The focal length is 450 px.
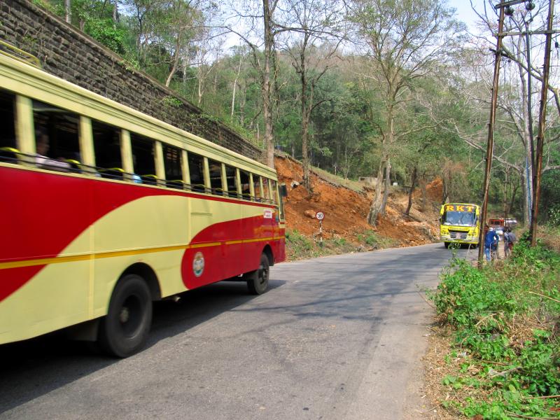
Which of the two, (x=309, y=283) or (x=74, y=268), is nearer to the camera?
(x=74, y=268)

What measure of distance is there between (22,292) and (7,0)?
779 cm

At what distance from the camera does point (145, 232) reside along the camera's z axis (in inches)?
223

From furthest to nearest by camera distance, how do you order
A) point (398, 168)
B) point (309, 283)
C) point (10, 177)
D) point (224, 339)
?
1. point (398, 168)
2. point (309, 283)
3. point (224, 339)
4. point (10, 177)

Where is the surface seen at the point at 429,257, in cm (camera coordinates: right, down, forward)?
(742, 238, 2225)

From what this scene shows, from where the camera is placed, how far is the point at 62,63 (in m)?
10.8

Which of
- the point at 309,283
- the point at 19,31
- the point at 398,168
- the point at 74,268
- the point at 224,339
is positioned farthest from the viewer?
the point at 398,168

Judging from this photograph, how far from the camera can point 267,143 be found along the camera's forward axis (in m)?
22.8

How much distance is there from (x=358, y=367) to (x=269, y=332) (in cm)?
183

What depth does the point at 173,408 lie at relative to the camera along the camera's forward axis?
407 centimetres

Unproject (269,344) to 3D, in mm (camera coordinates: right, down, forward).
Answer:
(-150, 1864, 6199)

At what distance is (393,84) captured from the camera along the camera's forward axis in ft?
113

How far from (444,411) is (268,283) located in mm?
7607

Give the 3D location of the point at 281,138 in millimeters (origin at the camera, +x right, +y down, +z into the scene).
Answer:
(120, -8103, 51125)

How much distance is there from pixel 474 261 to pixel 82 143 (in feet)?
51.9

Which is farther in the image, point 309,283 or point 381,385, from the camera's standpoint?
point 309,283

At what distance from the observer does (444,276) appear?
776 cm

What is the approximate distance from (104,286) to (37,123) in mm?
1827

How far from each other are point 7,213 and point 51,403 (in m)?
1.79

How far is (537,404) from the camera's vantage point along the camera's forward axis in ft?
13.0

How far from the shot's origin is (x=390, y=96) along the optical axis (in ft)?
111

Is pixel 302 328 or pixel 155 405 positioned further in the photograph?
pixel 302 328

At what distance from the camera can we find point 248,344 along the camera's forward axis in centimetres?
622
